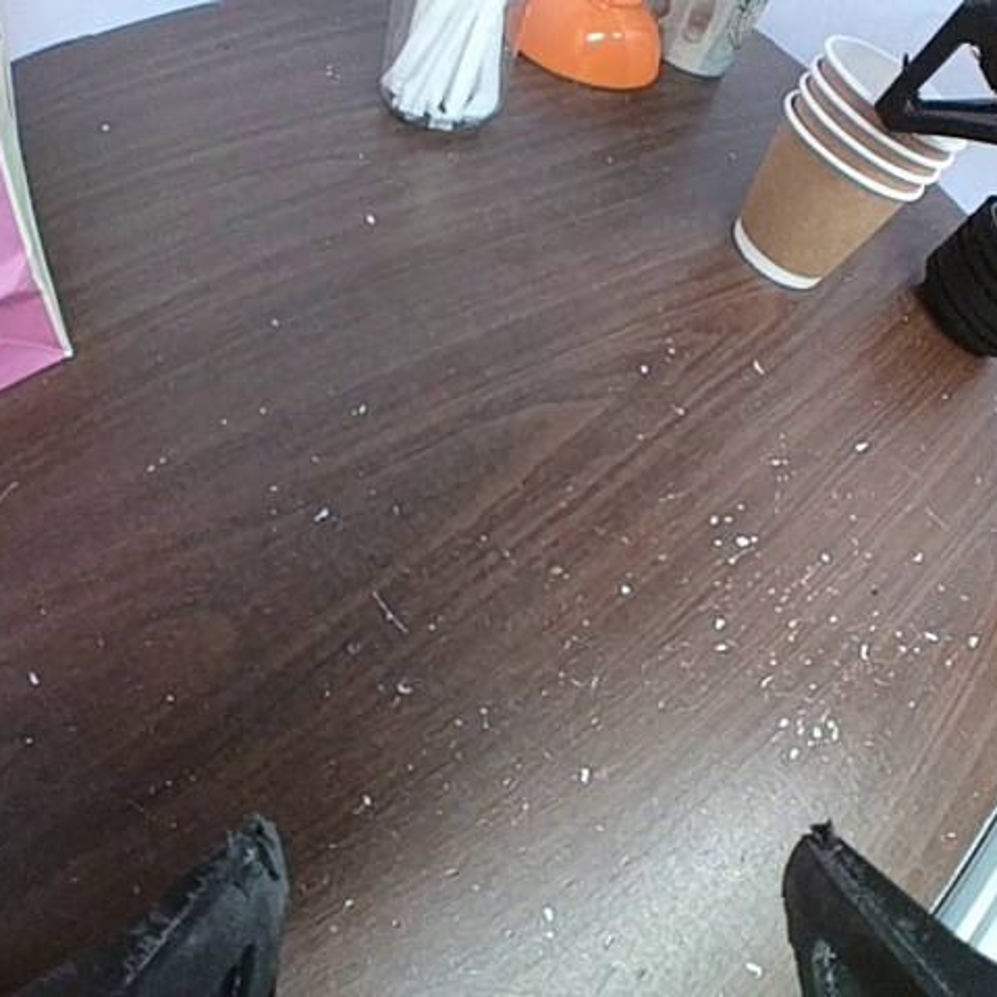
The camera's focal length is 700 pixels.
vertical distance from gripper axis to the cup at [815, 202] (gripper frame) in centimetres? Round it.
10 cm up

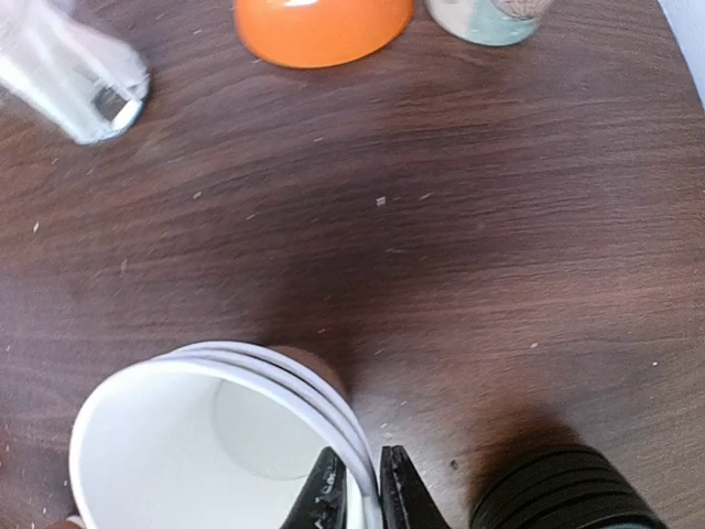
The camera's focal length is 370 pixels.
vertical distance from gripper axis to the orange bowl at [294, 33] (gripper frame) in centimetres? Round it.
13 cm up

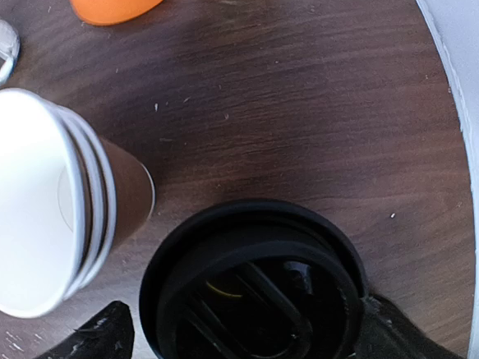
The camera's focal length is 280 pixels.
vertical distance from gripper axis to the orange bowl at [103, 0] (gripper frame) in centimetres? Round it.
14 cm up

